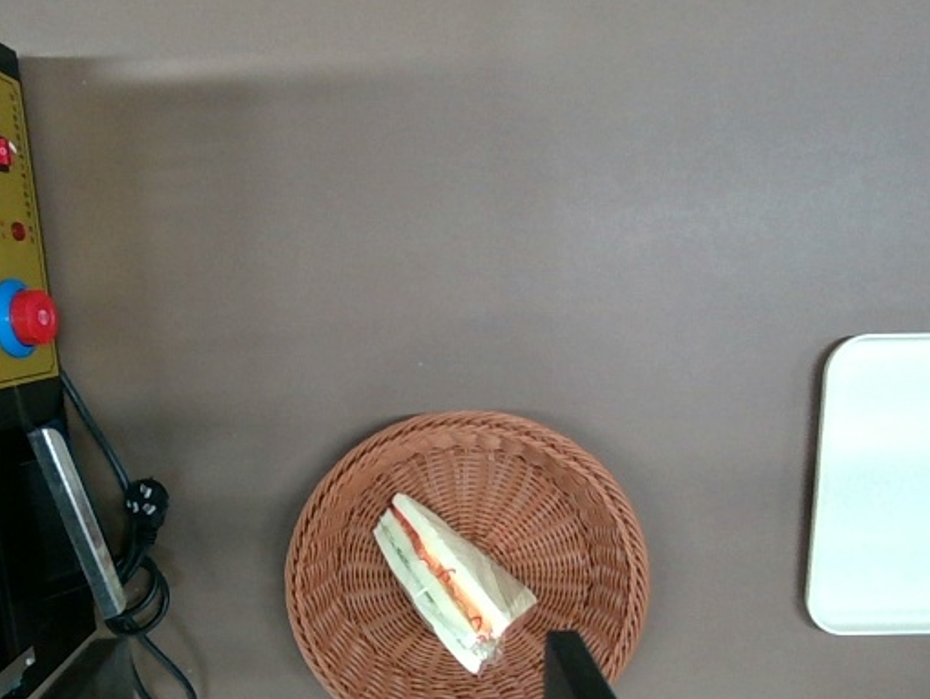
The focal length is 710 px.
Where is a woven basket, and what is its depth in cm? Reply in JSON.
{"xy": [504, 479], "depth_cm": 59.3}
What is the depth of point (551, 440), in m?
0.55
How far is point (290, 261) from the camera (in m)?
0.58
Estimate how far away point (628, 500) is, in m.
0.55
